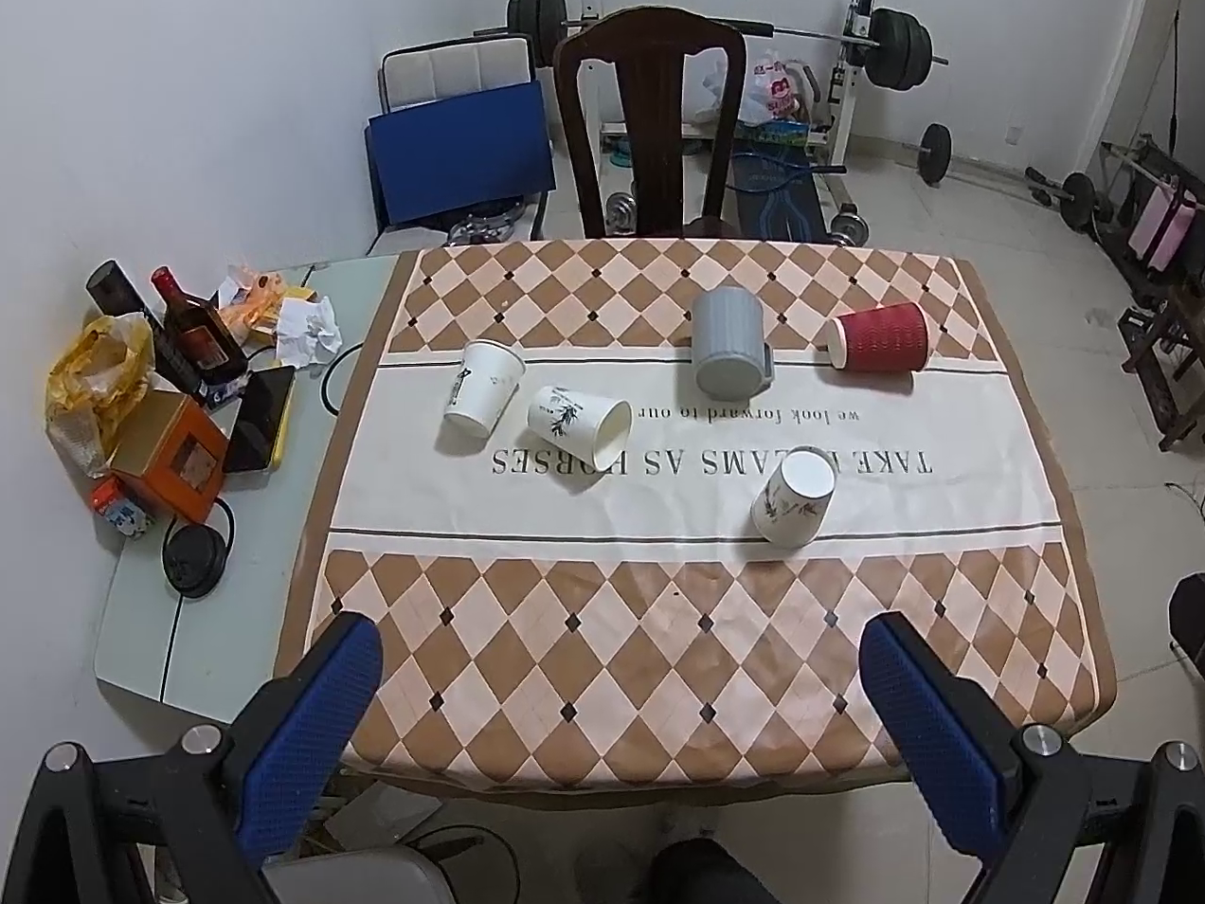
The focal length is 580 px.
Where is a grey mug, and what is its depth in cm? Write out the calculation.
Pixel: (729, 341)
Endpoints: (718, 286), (739, 401)
Apparent span = √((739 - 718)² + (401 - 286)²) = 117 px
Real span ≈ 13.2 cm
Depth = focal length × real span / apparent span = 580 × 13.2 / 117 = 65.4 cm
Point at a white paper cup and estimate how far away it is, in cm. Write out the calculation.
Pixel: (794, 500)
Endpoints: (766, 482), (824, 516)
Apparent span = √((824 - 766)² + (516 - 482)²) = 67 px
Real span ≈ 6.2 cm
Depth = focal length × real span / apparent span = 580 × 6.2 / 67 = 53.7 cm
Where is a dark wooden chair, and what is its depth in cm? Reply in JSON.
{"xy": [652, 117], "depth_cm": 113.3}
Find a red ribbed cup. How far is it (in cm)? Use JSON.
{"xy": [881, 339], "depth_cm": 61.8}
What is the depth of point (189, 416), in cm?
53.1
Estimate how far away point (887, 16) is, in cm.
152.5
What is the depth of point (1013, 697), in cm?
44.2
